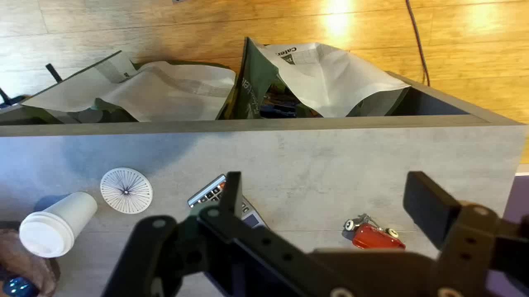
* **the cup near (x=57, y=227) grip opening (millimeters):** 84
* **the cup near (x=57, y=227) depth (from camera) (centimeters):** 50.0
